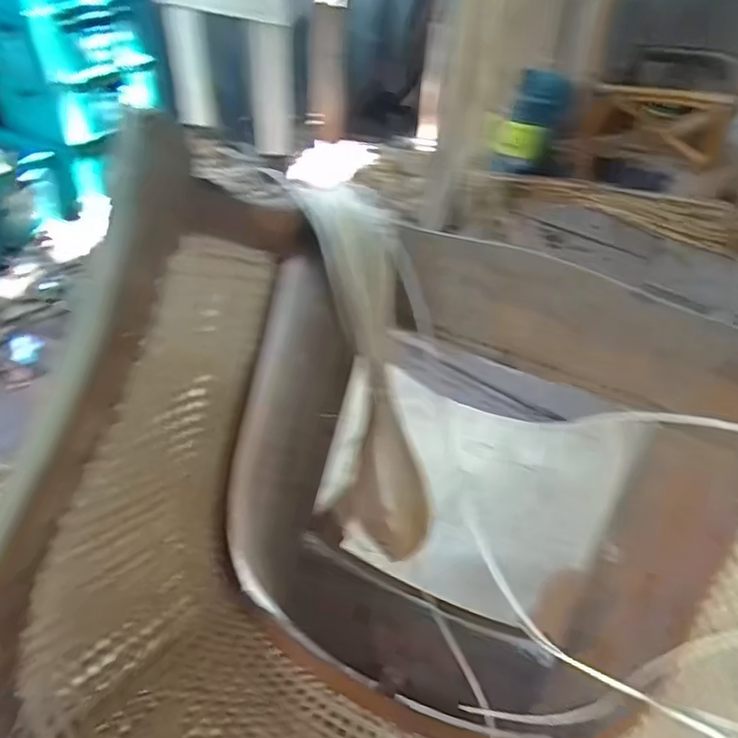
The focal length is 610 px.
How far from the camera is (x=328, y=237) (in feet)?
2.013

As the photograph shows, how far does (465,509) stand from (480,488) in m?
0.056

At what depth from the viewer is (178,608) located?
63.1 cm

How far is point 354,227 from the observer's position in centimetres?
62.5

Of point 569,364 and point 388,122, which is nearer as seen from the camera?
point 569,364

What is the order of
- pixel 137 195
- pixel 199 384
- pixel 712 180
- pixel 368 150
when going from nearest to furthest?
pixel 137 195, pixel 199 384, pixel 712 180, pixel 368 150

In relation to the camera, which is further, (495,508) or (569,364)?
(495,508)

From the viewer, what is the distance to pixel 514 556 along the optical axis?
1088 mm

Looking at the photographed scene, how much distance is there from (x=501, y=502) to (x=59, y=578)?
0.853m

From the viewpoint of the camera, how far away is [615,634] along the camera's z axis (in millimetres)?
627

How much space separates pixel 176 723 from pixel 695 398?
1.921ft

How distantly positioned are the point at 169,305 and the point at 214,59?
6.320 ft

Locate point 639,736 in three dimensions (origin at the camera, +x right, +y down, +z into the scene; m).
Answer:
(0.243, 0.331, 0.544)

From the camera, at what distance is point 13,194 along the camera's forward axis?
1934mm

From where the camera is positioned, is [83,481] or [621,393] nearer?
[83,481]

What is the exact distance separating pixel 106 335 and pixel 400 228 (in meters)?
0.344

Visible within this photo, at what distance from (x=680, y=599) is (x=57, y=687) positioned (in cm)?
57.3

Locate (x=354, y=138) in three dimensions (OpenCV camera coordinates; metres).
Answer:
(-0.061, -0.995, 2.615)

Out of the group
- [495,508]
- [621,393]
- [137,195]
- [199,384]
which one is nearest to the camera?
[137,195]

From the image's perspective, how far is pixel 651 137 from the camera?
2.075m

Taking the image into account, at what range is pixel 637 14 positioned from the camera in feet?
7.390

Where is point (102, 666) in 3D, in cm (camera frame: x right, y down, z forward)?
(-23.6, 26.4, 54.2)

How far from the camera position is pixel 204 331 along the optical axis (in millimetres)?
528
